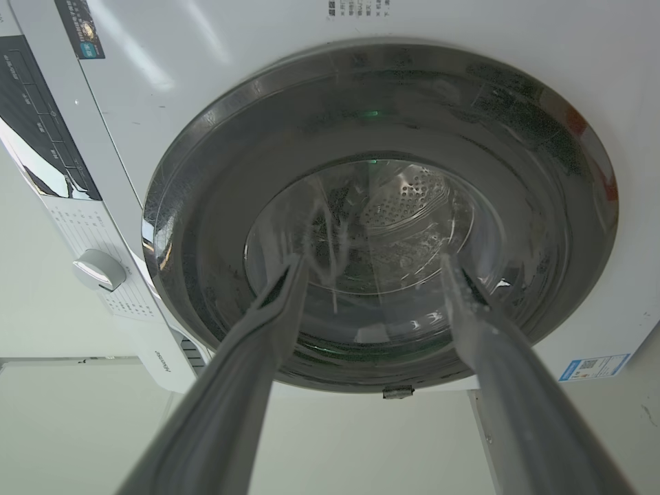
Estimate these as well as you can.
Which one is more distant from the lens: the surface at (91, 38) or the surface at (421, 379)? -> It would be the surface at (421, 379).
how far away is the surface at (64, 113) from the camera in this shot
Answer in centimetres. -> Depth: 33.4 cm.
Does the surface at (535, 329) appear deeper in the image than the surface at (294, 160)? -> Yes.
